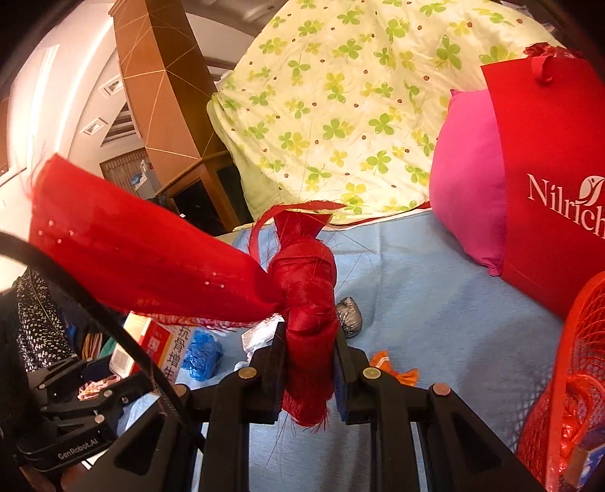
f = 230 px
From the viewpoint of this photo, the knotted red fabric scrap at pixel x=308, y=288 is 10 cm away.
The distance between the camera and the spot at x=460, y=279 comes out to 33 cm.
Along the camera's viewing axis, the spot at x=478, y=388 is 18 cm out.
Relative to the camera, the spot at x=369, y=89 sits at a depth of 70 cm.
